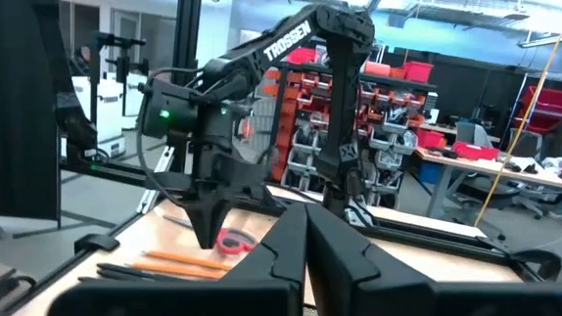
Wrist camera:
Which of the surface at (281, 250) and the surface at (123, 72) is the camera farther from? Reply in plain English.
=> Between the surface at (123, 72) and the surface at (281, 250), the one that lies farther from the camera is the surface at (123, 72).
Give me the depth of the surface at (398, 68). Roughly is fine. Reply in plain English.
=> The surface at (398, 68) sits 2.1 m from the camera.
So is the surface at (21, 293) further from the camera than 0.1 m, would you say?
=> yes
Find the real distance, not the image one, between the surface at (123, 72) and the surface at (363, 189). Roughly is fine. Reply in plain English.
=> The Euclidean distance from the surface at (123, 72) to the surface at (363, 189) measures 3.3 m.
